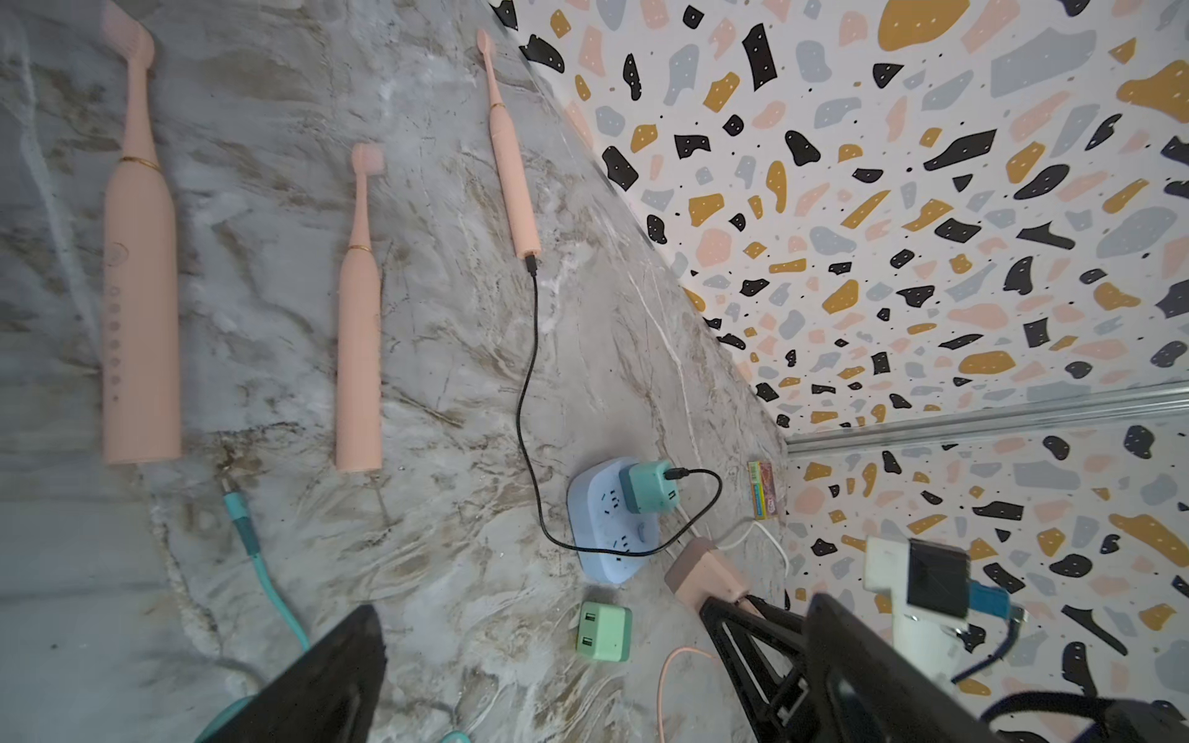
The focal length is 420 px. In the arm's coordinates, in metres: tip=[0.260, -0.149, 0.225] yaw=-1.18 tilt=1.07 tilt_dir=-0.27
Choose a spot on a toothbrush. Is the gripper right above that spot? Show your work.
Toothbrush: pixel (142, 378)
Spot straight below the gripper: (299, 565)
Gap right in the picture ≈ -0.080 m
Gap up in the picture ≈ 0.079 m
Picture right, in the arm's axes = (cos(yaw), sin(yaw)) = (cos(-1.18), sin(-1.18)) = (0.381, -0.925)
Picture up, in the arm's axes = (-sin(yaw), cos(yaw)) = (0.925, 0.381)
Move = gap right * picture right + gap up * picture up = -0.080 * (0.381, -0.925) + 0.079 * (0.925, 0.381) = (0.043, 0.104) m
Target = tip + move = (0.260, -0.149) + (0.043, 0.104) = (0.303, -0.045) m
Distance to move = sqrt(0.043^2 + 0.104^2) = 0.113 m
Lined up (within 0.02 m)? 0.113 >= 0.02, so no
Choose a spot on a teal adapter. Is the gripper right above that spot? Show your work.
Teal adapter: pixel (650, 491)
Spot straight below the gripper: (299, 565)
Gap right in the picture ≈ 0.250 m
Gap up in the picture ≈ 0.046 m
Picture right, in the arm's axes = (cos(yaw), sin(yaw)) = (cos(-1.18), sin(-1.18)) = (0.381, -0.925)
Picture up, in the arm's axes = (-sin(yaw), cos(yaw)) = (0.925, 0.381)
Move = gap right * picture right + gap up * picture up = 0.250 * (0.381, -0.925) + 0.046 * (0.925, 0.381) = (0.138, -0.214) m
Target = tip + move = (0.260, -0.149) + (0.138, -0.214) = (0.398, -0.363) m
Distance to move = sqrt(0.138^2 + (-0.214)^2) = 0.255 m
Lined up (within 0.02 m)? 0.255 >= 0.02, so no
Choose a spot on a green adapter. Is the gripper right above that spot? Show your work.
Green adapter: pixel (604, 623)
Spot straight below the gripper: (299, 565)
Gap right in the picture ≈ 0.230 m
Gap up in the picture ≈ -0.057 m
Picture right, in the arm's axes = (cos(yaw), sin(yaw)) = (cos(-1.18), sin(-1.18)) = (0.381, -0.925)
Picture up, in the arm's axes = (-sin(yaw), cos(yaw)) = (0.925, 0.381)
Move = gap right * picture right + gap up * picture up = 0.230 * (0.381, -0.925) + (-0.057) * (0.925, 0.381) = (0.035, -0.234) m
Target = tip + move = (0.260, -0.149) + (0.035, -0.234) = (0.295, -0.383) m
Distance to move = sqrt(0.035^2 + (-0.234)^2) = 0.237 m
Lined up (within 0.02 m)? 0.237 >= 0.02, so no
